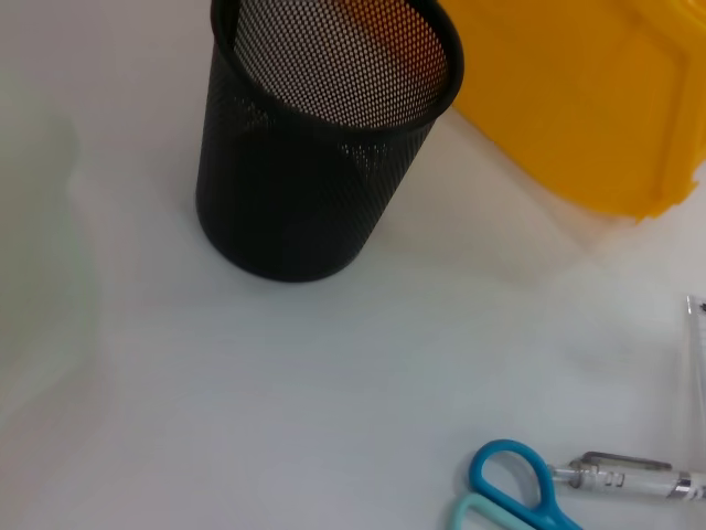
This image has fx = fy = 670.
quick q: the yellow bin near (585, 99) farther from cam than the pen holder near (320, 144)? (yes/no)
yes
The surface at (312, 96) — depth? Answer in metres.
0.286
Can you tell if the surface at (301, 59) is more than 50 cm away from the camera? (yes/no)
no
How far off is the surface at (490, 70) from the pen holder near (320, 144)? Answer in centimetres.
15.3
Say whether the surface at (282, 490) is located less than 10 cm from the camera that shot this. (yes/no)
no
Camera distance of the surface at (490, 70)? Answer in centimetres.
32.3
